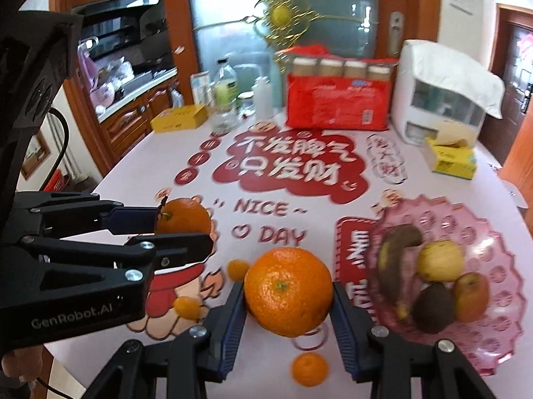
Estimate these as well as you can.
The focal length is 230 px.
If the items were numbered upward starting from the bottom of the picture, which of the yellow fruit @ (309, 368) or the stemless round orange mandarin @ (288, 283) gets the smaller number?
the yellow fruit

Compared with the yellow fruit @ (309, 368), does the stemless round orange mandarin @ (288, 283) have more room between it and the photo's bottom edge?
yes

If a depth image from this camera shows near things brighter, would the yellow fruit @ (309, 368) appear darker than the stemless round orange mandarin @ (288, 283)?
yes

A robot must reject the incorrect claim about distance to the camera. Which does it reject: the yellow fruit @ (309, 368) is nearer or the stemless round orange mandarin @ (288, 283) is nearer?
the yellow fruit is nearer

